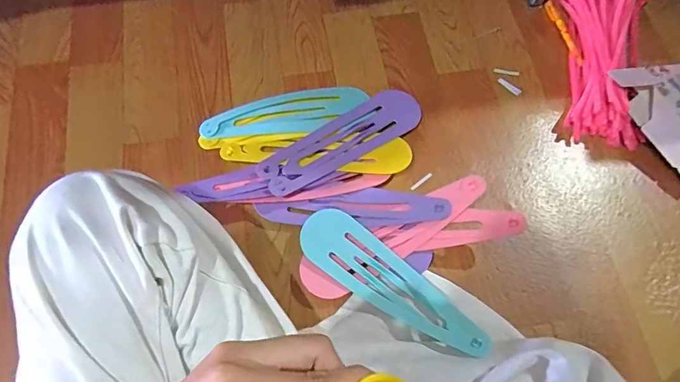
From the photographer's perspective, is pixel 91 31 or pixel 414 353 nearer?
pixel 414 353

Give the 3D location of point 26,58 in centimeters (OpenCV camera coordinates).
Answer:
(-50.0, -21.1, 67.1)

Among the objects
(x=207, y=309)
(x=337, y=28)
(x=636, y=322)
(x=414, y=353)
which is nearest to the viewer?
(x=207, y=309)

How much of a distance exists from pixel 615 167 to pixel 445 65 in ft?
0.973

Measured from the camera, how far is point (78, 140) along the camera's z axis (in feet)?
2.074

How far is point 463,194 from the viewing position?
0.575m

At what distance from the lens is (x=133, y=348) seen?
0.375 m

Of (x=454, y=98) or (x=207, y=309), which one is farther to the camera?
(x=454, y=98)

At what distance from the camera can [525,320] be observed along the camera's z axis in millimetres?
563

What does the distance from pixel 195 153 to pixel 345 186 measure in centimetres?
23.0

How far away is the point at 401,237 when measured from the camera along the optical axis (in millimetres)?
574

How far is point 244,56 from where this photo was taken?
702 mm

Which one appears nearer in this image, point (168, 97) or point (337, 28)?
point (168, 97)

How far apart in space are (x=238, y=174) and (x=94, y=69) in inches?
12.31

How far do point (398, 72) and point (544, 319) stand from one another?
419 millimetres

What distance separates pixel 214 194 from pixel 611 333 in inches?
21.59

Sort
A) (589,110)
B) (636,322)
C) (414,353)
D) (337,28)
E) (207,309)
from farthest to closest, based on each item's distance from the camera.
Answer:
(337,28) > (589,110) > (636,322) > (414,353) > (207,309)

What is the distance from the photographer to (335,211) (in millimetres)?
581

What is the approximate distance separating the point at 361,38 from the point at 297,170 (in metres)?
0.274

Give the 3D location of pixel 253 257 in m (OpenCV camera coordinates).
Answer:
(-0.116, 0.090, 0.571)

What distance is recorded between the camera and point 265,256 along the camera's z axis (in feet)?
1.889

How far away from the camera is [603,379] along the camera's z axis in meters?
0.428

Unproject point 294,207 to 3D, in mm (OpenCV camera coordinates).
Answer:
(-64, 23, 596)
